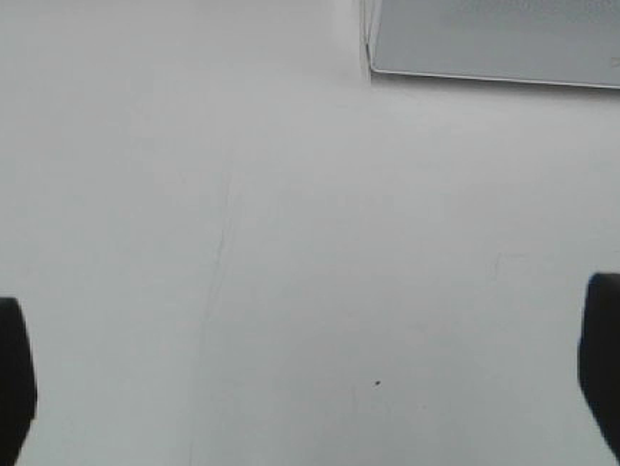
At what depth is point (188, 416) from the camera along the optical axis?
353mm

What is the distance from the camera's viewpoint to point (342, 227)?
0.428 m

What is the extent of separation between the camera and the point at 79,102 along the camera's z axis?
48.6 cm

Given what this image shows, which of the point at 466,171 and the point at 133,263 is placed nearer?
the point at 133,263

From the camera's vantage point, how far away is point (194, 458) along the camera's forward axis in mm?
341

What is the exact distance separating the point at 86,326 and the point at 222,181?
12.2cm

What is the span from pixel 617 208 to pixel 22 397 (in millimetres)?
404

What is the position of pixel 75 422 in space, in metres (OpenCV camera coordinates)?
(-0.112, 0.089, 0.349)

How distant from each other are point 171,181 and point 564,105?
281 mm

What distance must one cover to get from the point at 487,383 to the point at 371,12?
261 millimetres

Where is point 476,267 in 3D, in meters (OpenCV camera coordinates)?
(0.096, 0.020, 0.414)

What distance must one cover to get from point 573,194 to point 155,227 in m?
0.261

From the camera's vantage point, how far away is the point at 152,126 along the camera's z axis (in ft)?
1.554

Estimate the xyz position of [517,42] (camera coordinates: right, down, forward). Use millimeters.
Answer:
(139, -127, 464)

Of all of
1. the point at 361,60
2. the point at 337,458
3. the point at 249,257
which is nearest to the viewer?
the point at 337,458

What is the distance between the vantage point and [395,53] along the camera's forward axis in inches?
18.86

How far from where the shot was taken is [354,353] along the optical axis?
1.237ft

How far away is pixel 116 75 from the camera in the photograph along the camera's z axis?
1.658 ft

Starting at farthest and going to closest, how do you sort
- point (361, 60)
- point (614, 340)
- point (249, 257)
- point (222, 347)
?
point (361, 60) → point (249, 257) → point (222, 347) → point (614, 340)

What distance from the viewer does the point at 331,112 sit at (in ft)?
1.606

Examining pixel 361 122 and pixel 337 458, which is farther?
pixel 361 122

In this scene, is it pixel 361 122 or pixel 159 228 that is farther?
pixel 361 122

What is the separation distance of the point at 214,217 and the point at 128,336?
89mm
